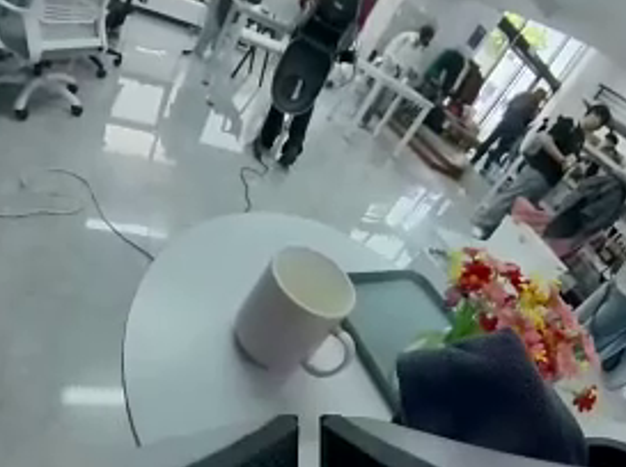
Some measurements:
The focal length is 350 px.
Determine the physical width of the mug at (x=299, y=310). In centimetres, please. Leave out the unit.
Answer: 9.6
